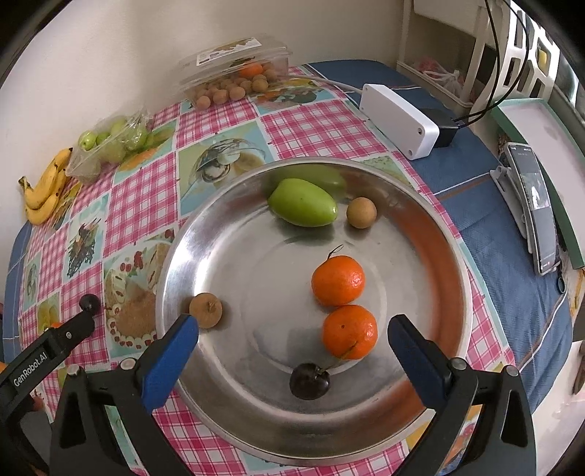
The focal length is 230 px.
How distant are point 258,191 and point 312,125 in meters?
0.131

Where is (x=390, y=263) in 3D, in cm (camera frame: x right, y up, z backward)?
(8.0, -1.0, -16.9)

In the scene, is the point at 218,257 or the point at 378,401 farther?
the point at 218,257

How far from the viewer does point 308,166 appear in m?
0.180

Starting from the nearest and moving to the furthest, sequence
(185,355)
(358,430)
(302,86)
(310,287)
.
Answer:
(185,355), (358,430), (310,287), (302,86)

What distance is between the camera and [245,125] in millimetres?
256

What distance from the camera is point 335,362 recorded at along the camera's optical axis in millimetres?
145

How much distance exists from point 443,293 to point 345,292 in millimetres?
81

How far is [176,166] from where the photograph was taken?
0.242 meters

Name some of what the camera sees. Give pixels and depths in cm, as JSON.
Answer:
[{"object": "metal tray", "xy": [421, 234], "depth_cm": 15.8}]

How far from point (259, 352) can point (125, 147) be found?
0.355 meters

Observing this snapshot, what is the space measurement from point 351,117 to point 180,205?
236mm

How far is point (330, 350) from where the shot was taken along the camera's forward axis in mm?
131

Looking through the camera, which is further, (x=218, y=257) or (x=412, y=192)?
(x=218, y=257)

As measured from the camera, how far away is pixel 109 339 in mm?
163

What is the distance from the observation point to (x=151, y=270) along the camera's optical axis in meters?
0.189

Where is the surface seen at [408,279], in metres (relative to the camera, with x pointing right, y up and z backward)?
(0.094, -0.022, -0.161)

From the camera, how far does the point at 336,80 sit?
301mm
